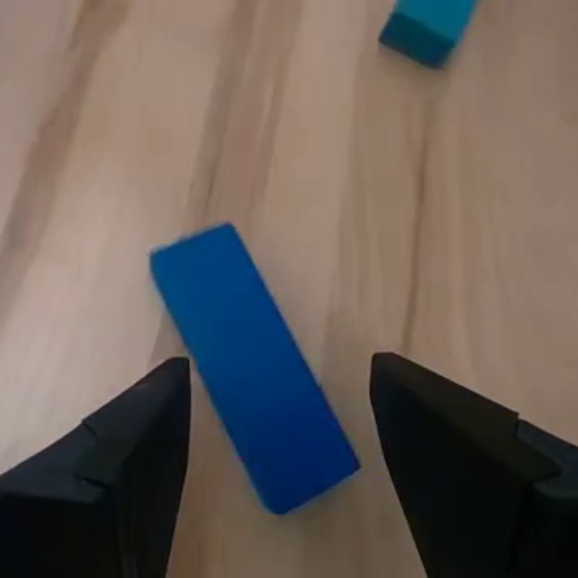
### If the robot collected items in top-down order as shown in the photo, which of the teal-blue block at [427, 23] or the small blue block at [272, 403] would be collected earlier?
The teal-blue block.

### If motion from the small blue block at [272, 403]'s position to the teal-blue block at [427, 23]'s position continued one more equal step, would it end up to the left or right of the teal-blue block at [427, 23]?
Right.

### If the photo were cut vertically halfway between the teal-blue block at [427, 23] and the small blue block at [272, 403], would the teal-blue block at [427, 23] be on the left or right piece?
Right.

